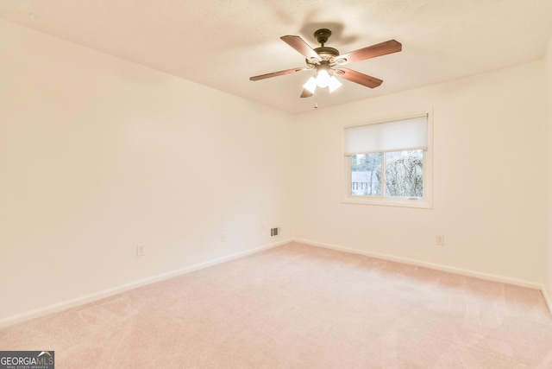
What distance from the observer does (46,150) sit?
2.39 m

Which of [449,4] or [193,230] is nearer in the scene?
[449,4]

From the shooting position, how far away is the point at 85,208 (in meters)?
2.62

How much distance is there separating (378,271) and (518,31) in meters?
2.79

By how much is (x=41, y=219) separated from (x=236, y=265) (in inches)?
85.3

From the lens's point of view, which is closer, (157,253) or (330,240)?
(157,253)

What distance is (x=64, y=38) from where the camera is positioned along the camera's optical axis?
2455 mm

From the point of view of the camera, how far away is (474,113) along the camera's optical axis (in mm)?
3266

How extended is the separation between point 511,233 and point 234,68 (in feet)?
12.0

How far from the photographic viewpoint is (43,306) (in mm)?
2361

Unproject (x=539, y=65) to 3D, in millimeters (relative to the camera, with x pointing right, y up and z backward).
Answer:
(2803, 1266, -2883)

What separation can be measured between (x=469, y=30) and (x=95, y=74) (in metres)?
3.44

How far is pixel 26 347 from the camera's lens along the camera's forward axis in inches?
75.2

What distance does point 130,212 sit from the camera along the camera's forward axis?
9.68 ft

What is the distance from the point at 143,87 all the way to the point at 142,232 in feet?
5.30

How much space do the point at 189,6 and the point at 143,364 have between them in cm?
248

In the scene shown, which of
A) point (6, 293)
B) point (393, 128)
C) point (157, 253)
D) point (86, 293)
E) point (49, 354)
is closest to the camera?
point (49, 354)

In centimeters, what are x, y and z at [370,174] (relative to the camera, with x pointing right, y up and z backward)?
(152, 17, -436)

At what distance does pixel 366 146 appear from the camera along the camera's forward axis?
4.27 m

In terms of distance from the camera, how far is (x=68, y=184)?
2520 millimetres

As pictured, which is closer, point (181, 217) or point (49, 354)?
point (49, 354)

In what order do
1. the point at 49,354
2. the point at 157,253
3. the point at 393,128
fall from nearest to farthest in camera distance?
1. the point at 49,354
2. the point at 157,253
3. the point at 393,128

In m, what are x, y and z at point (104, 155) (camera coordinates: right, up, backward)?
(-1.74, 0.30, -2.75)
